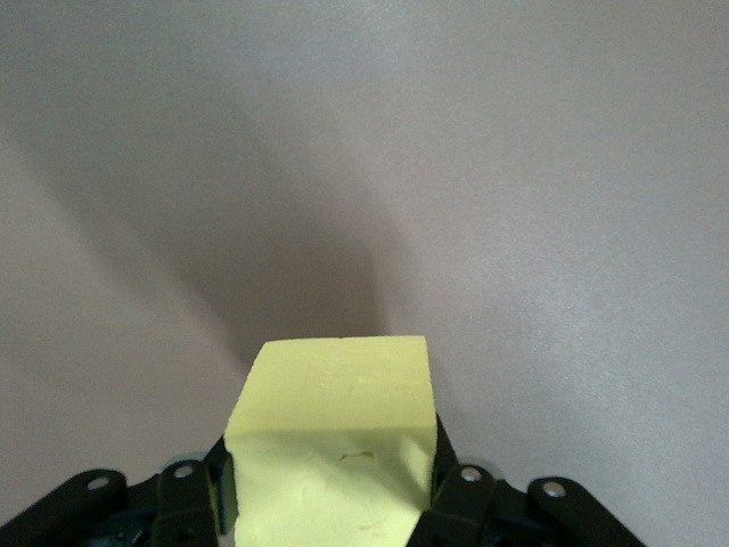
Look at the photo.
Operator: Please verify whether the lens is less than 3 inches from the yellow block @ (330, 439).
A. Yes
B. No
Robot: B
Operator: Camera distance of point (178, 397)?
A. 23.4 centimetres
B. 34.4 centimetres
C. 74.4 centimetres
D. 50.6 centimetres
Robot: A
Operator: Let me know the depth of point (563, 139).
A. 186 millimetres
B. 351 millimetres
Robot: A
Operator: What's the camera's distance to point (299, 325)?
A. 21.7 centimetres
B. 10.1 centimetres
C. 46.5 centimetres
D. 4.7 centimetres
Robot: A
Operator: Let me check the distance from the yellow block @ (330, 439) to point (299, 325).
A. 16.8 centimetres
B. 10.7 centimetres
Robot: B
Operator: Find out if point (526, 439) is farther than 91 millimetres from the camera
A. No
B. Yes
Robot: B
